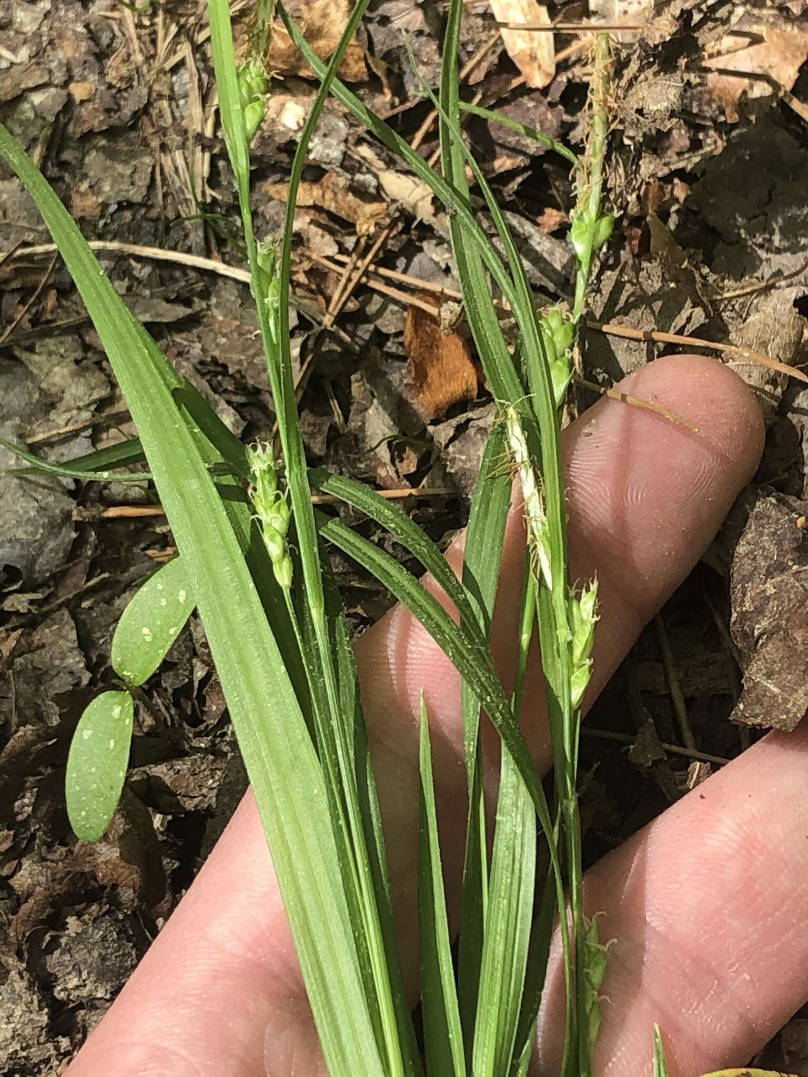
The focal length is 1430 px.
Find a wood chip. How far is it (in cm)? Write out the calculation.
Position in the image: (437, 361)
Endpoints: (417, 294), (451, 406)
Apparent size = √((451 - 417)² + (406 - 294)²) = 117 px
Physical size ≈ 1.3 cm
Distance = focal length · physical size / apparent size = 1430 · 1.3 / 117 = 15.9 cm
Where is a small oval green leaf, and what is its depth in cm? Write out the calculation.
Position in the image: (98, 764)
Endpoints: (82, 840), (113, 691)
Apparent size = √((113 - 82)² + (840 - 691)²) = 152 px
Physical size ≈ 1.4 cm
Distance = focal length · physical size / apparent size = 1430 · 1.4 / 152 = 13.2 cm
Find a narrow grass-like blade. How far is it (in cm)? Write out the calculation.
Position in the image: (484, 611)
Endpoints: (466, 1063), (501, 425)
Apparent size = √((501 - 466)² + (1063 - 425)²) = 639 px
Physical size ≈ 5.9 cm
Distance = focal length · physical size / apparent size = 1430 · 5.9 / 639 = 13.2 cm
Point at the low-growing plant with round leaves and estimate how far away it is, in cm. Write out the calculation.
Position in the image: (119, 708)
Endpoints: (76, 833), (177, 557)
Apparent size = √((177 - 76)² + (833 - 557)²) = 294 px
Physical size ≈ 2.7 cm
Distance = focal length · physical size / apparent size = 1430 · 2.7 / 294 = 13.1 cm
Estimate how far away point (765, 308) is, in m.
0.15
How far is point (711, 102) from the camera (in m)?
0.15
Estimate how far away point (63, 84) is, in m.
0.17
